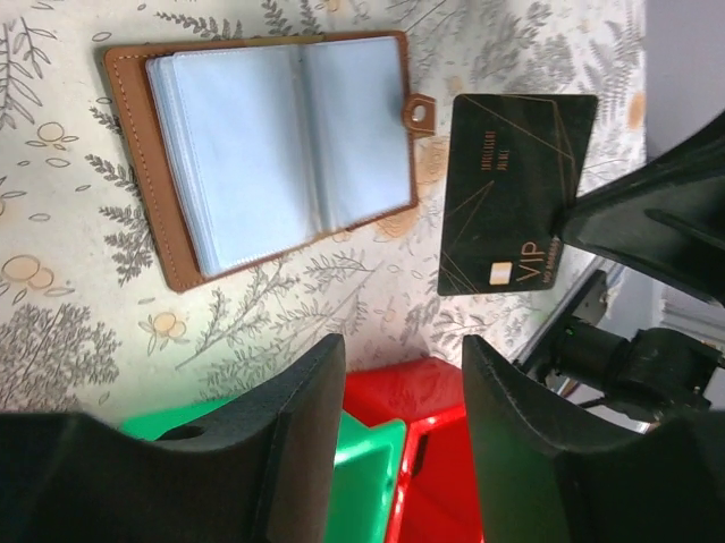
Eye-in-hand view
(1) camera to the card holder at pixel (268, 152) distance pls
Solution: Approx. 9.3 inches.
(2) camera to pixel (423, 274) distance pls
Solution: Approx. 13.8 inches.
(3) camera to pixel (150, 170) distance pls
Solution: Approx. 8.3 inches.
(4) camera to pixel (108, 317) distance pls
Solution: Approx. 8.7 inches.
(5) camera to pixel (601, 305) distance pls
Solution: Approx. 22.2 inches.
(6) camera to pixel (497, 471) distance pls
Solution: Approx. 3.4 inches.
